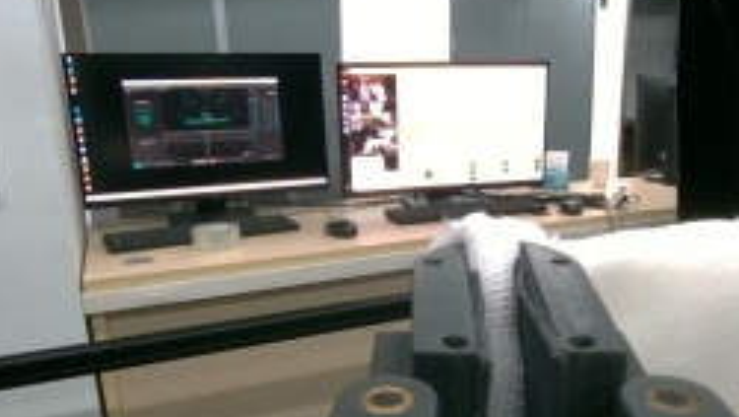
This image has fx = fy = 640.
Query: For this image, determine the depth of point (288, 134).
A. 170 cm
B. 88 cm
Result: A
Query: Judging from the image, how far is point (288, 134) from point (430, 31)?
A. 291 cm
B. 181 cm
Result: A
Query: Please report the distance between the lens and point (10, 246).
A. 185 cm
B. 114 cm
Result: B
